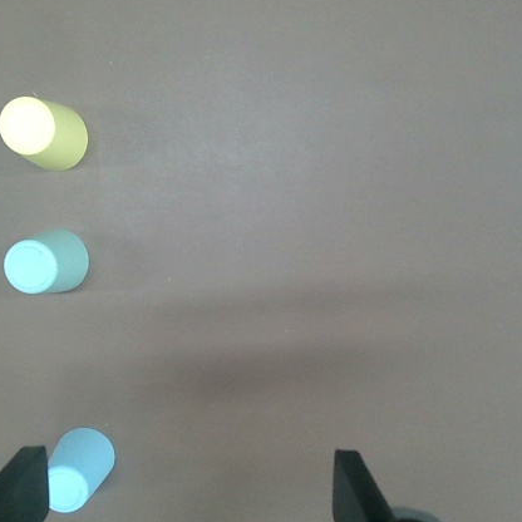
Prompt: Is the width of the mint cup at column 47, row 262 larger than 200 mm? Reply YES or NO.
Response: NO.

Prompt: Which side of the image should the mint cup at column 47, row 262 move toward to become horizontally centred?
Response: Right.

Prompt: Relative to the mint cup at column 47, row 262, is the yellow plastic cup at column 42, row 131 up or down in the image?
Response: Up.

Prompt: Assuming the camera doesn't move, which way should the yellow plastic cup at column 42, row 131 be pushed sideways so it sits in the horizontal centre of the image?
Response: Right.

